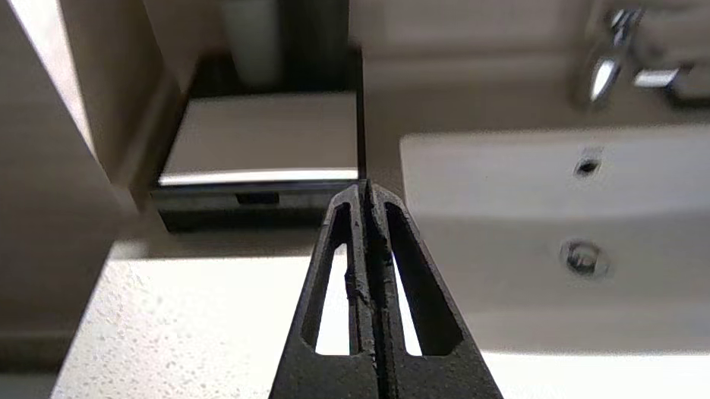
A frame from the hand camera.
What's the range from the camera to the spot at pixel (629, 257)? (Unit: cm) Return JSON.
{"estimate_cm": 61.7}
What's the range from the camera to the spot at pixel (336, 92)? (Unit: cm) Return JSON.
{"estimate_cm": 57.4}
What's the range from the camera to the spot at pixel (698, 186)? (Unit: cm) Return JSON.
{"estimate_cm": 65.3}
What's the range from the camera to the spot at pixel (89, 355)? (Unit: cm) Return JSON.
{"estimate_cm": 41.7}
